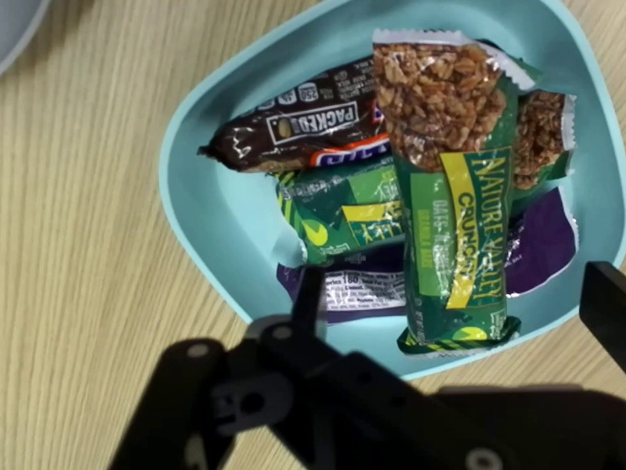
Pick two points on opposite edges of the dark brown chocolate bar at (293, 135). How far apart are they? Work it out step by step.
Actual size ≈ 3.2 cm
Endpoints: (282, 93), (303, 168)
Size in pixels = sqrt((303 - 282)^2 + (168 - 93)^2) = 78 px
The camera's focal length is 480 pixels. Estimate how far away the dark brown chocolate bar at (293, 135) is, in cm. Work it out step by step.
Distance = focal length * actual size / size in pixels = 480 * 3.2 / 78 = 19.7 cm
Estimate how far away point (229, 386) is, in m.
0.111
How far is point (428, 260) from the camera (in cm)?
19.5
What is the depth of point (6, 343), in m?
0.291
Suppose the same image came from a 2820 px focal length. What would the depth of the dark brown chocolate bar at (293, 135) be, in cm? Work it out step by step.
Distance = focal length * actual size / size in pixels = 2820 * 3.2 / 78 = 115.7 cm
